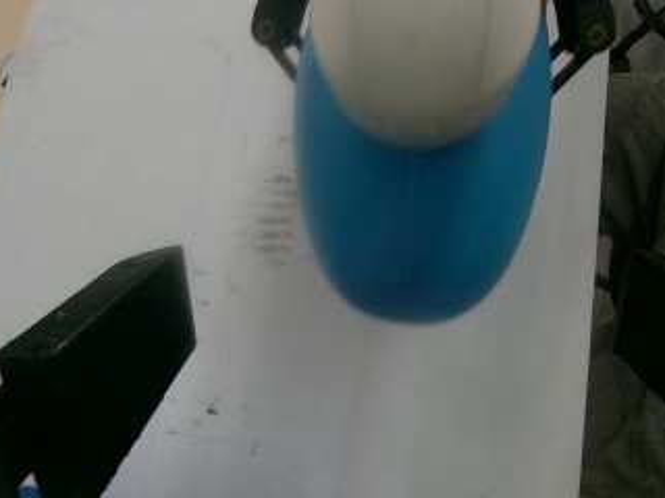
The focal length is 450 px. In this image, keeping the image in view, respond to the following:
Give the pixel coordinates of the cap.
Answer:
[424,63]

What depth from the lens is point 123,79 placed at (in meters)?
0.399

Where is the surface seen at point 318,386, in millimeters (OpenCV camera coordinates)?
(-9, 99, 325)

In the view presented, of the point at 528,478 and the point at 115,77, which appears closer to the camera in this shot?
the point at 528,478

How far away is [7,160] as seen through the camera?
40.0cm

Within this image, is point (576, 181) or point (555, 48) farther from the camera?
point (576, 181)

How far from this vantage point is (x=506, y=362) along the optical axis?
310 mm

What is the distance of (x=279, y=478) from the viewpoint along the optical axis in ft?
1.039

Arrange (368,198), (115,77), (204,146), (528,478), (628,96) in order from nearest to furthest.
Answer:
(368,198)
(528,478)
(204,146)
(115,77)
(628,96)

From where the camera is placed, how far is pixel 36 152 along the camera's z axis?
0.397m

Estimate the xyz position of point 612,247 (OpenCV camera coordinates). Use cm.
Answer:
(32.5, -0.1, 50.6)

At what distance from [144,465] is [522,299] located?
298 millimetres

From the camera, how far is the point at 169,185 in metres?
0.373

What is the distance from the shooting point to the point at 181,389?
0.339 m

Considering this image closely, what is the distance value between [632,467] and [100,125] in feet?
1.800

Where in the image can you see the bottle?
(424, 218)

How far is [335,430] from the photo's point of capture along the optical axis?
31.7 centimetres

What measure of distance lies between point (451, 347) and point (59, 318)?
0.932 feet

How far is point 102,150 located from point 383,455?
33.1 cm
